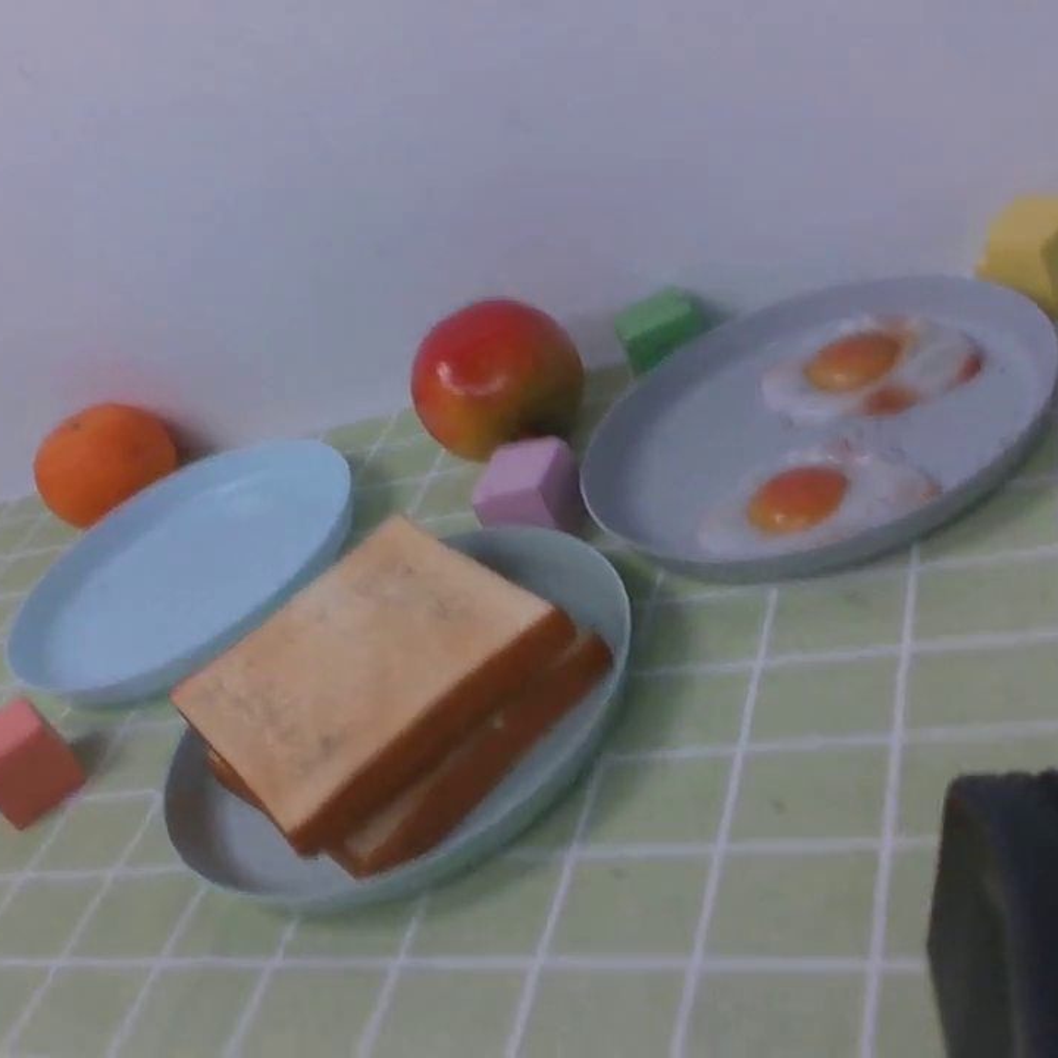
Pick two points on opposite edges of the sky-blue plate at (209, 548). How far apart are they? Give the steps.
Physical size ≈ 18.7 cm
Edges: (26, 684), (340, 454)
Size in the image = √((340 - 26)² + (684 - 454)²) = 389 px
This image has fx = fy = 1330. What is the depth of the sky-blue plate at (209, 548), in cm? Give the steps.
Depth = focal length × physical size / size in the image = 1330 × 18.7 / 389 = 63.9 cm
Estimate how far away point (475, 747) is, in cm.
44.2
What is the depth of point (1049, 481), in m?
0.46
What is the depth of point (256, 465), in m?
0.72
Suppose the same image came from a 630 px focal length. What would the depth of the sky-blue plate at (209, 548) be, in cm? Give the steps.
Depth = focal length × physical size / size in the image = 630 × 18.7 / 389 = 30.3 cm
